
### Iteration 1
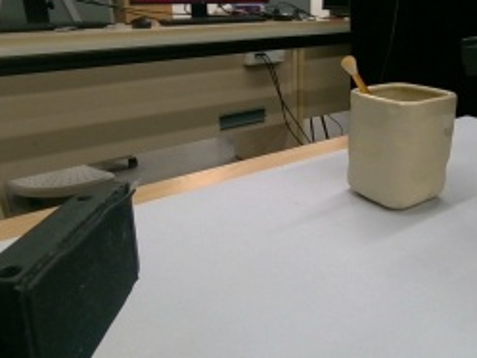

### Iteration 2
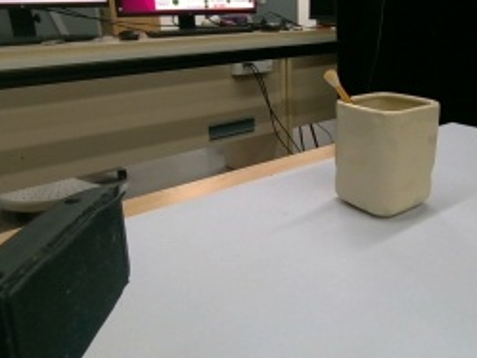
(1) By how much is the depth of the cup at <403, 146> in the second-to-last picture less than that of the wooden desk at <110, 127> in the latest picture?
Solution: 1020 mm
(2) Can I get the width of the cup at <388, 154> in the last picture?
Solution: 95 mm
